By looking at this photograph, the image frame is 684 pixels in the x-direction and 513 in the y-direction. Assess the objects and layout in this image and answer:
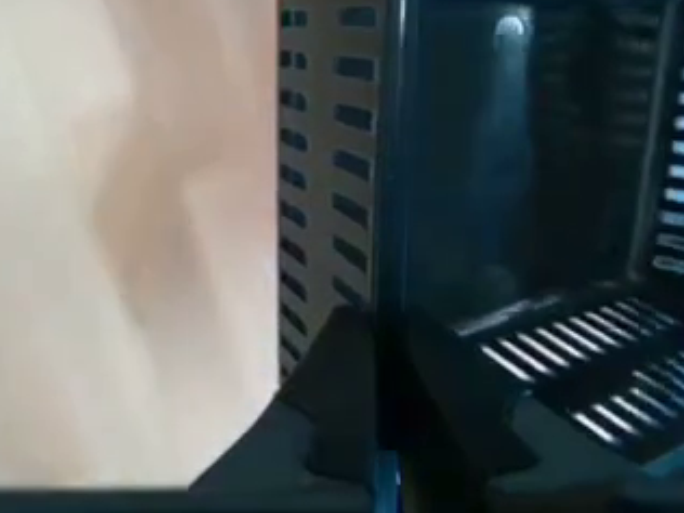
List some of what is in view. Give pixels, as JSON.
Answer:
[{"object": "black basket", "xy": [617, 169]}]

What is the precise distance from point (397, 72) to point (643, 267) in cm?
17.0

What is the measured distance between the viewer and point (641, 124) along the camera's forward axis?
0.23m

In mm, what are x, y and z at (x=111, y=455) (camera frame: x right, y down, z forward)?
(-119, 102, 355)

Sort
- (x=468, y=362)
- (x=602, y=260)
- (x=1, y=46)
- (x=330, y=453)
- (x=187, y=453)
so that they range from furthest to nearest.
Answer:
(x=187, y=453), (x=1, y=46), (x=602, y=260), (x=468, y=362), (x=330, y=453)

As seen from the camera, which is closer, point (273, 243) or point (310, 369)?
point (310, 369)

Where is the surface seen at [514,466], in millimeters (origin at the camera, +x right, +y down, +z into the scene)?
(15, 18, 64)

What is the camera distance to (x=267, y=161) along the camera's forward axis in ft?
1.24

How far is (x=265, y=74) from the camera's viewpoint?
375 millimetres

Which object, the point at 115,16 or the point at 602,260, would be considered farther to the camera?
the point at 115,16

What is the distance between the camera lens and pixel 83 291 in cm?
34.4

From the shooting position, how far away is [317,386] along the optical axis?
0.257ft

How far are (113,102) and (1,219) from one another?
0.08 m

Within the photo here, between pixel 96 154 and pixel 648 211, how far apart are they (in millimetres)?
250

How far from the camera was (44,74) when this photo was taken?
33.1 cm

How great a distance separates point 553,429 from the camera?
70mm

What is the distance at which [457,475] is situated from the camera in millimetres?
64

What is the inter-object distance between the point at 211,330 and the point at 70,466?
98mm
